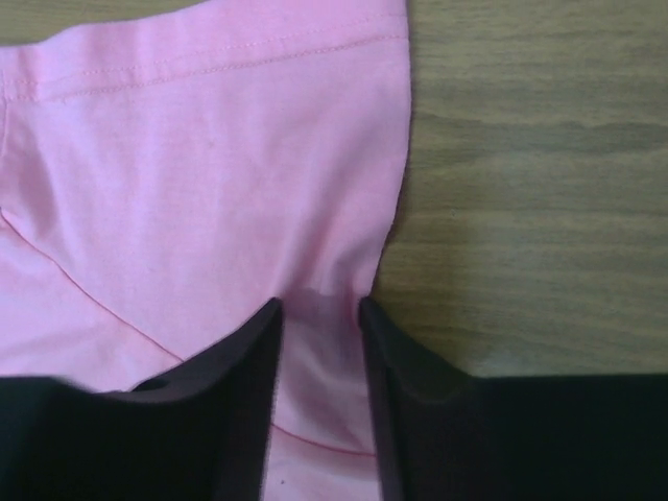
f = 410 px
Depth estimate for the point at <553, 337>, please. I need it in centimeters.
14.1 cm.

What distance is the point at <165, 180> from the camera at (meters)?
0.168 m.

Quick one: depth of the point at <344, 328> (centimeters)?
15.8 cm.

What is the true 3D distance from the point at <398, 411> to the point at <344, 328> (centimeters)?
8.9 cm.

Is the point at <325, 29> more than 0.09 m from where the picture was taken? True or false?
True.

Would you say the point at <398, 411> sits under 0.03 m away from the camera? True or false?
False.

